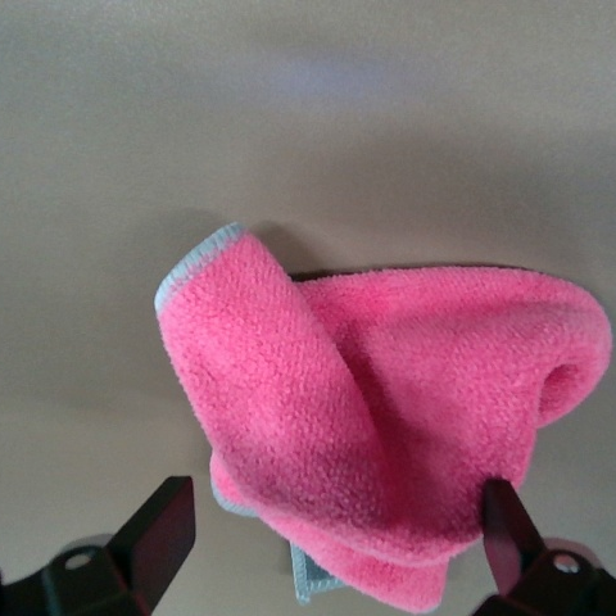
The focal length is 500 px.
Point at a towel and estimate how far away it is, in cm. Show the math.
Pixel: (361, 401)
Edge pixels: (193, 250), (522, 477)
Size in the image = √((522 - 193)² + (477 - 250)²) = 400 px
Physical size ≈ 11.6 cm
Distance = focal length × physical size / size in the image = 500 × 11.6 / 400 = 14.5 cm
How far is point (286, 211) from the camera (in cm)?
16.9
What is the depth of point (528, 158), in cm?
16.2
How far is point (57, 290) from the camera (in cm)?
18.0
